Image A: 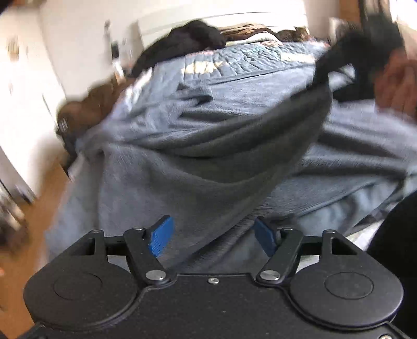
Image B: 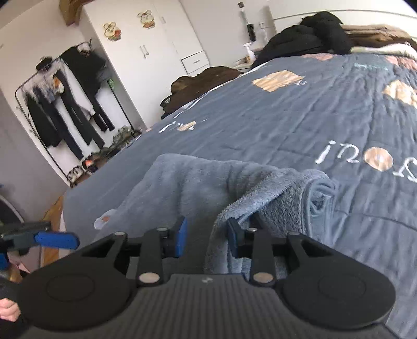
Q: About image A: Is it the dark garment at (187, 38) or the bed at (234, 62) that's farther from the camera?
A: The dark garment
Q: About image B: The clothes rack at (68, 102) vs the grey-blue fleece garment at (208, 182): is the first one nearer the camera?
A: Nope
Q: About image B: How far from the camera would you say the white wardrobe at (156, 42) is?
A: 66.9in
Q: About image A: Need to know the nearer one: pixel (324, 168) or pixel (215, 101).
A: Pixel (324, 168)
